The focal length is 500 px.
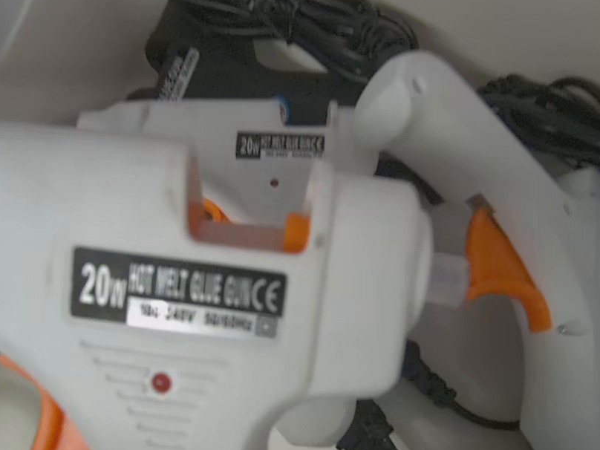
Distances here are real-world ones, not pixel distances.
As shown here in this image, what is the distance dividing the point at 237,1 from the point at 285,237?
0.505 feet

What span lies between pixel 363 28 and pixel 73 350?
162mm

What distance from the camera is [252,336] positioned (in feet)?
0.19

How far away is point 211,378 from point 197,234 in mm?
16

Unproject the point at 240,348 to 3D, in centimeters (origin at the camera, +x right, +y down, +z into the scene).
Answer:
(-0.7, 1.4, 5.9)

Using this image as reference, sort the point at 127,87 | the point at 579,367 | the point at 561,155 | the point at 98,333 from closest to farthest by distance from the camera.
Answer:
1. the point at 98,333
2. the point at 579,367
3. the point at 561,155
4. the point at 127,87

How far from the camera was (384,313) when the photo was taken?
0.06 metres

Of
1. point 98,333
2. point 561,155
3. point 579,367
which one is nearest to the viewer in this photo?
point 98,333

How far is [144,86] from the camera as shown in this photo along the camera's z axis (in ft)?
0.75

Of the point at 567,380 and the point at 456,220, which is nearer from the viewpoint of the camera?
the point at 567,380

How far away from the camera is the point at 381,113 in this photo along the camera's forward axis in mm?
158

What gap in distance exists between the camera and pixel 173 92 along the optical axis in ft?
0.64

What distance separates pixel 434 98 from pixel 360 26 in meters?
0.05

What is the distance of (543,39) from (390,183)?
14.7 cm

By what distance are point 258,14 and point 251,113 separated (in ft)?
0.12

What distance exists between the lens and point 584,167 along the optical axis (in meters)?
0.19

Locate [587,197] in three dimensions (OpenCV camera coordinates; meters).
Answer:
(0.084, -0.005, 0.179)

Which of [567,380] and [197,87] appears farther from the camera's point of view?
[197,87]

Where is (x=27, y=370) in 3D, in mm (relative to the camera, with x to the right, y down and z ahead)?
(-34, 17, 56)

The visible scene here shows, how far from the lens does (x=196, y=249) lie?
58mm

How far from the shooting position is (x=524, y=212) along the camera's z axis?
16.8cm

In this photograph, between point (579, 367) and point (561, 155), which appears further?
point (561, 155)

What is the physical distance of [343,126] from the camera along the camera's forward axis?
0.18 meters
